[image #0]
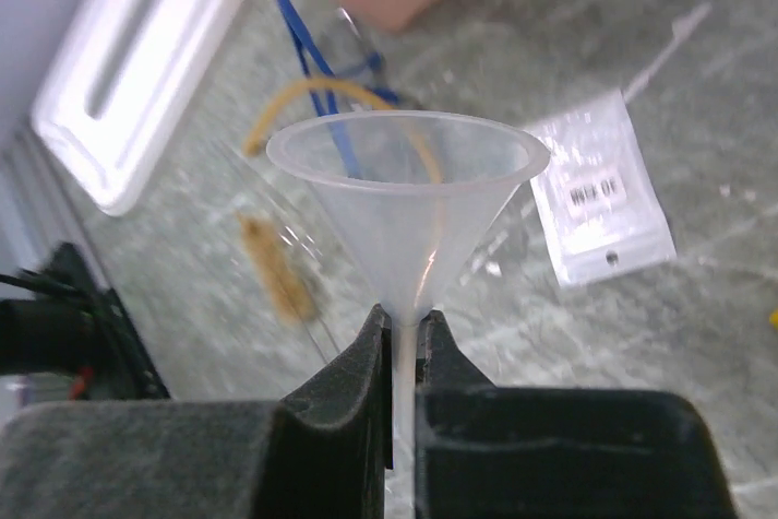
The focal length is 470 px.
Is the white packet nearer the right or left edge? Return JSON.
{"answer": "right"}

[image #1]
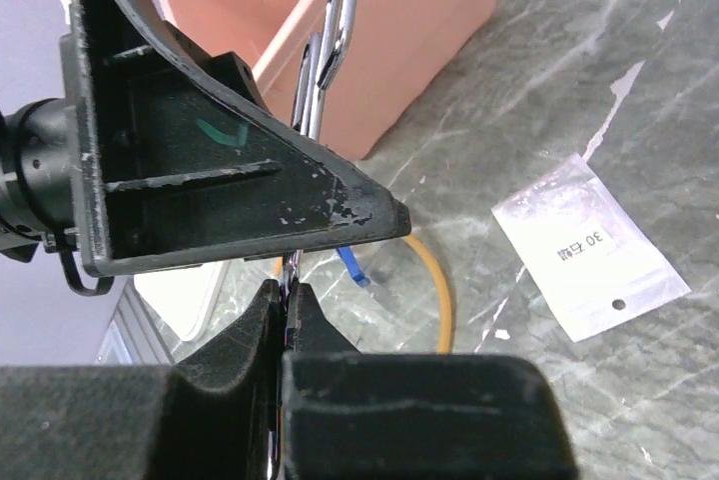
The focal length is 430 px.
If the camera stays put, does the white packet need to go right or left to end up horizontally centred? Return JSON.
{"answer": "left"}

